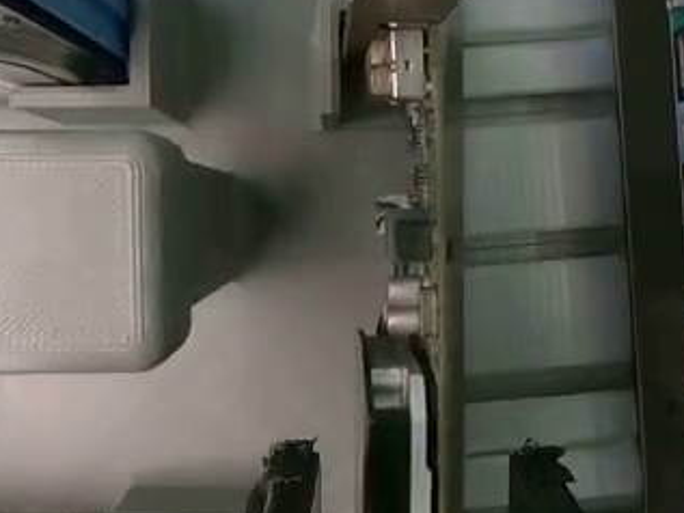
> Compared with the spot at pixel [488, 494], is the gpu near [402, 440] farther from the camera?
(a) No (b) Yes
(a)
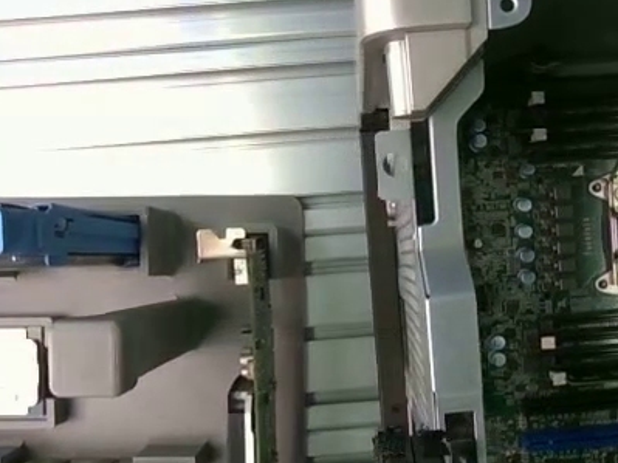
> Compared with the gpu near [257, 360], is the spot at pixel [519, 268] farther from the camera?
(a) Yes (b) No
(a)
